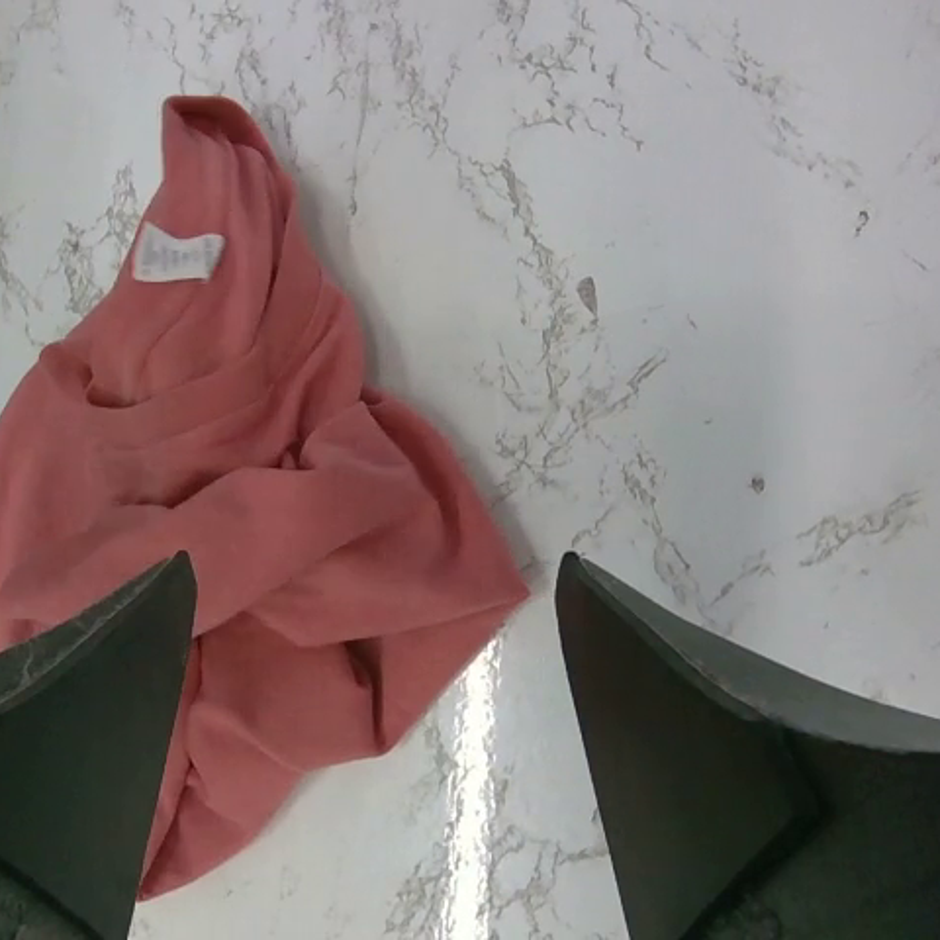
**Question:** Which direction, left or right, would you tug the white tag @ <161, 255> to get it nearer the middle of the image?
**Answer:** right

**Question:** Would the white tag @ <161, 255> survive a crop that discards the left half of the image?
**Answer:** no

